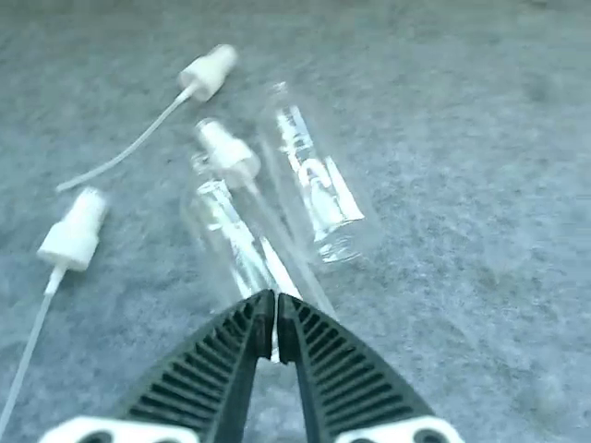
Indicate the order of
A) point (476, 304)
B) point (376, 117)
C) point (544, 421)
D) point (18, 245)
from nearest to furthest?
point (544, 421) → point (476, 304) → point (18, 245) → point (376, 117)

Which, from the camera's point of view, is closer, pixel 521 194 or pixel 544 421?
pixel 544 421

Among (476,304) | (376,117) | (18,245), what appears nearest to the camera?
(476,304)

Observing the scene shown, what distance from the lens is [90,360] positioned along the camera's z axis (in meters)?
0.189

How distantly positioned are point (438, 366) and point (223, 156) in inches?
5.84

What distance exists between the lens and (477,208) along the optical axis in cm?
22.8

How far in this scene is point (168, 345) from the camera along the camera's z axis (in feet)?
0.628

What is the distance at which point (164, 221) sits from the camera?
0.226 metres

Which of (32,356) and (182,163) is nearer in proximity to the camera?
(32,356)

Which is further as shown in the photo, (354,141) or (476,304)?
(354,141)

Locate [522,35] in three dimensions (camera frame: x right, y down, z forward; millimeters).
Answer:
(158, -137, 305)

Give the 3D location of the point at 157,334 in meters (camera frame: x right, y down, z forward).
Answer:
(-0.069, 0.052, 0.194)

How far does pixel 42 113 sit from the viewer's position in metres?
0.270

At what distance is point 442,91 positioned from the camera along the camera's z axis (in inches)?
10.83

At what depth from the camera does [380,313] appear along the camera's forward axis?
0.198 meters

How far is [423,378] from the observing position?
183 mm

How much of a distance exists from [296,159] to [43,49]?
0.703ft

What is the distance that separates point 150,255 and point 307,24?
209 mm

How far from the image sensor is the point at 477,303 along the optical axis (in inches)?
7.87

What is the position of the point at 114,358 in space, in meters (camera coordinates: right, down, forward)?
(-0.087, 0.062, 0.189)

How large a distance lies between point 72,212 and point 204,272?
0.243 ft

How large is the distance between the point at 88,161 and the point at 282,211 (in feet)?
0.400

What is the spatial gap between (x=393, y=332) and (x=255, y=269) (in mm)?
74
